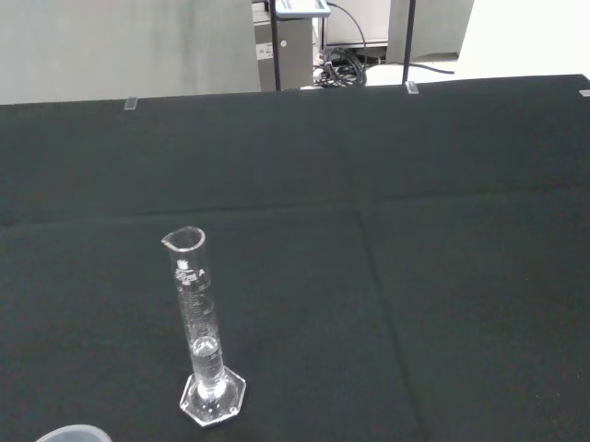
[request] Tell me the distance from the camera to point (44, 401). In centimetres, please. Tell me briefly.
[reply] About 53.1 centimeters.
[request] Estimate the distance that separates point (452, 328) and point (186, 97). In centimetres, please. Tell me briefly.
[reply] ~63.6 centimeters
[request] depth check: point (58, 343) beyond point (186, 97)?
[reply] no
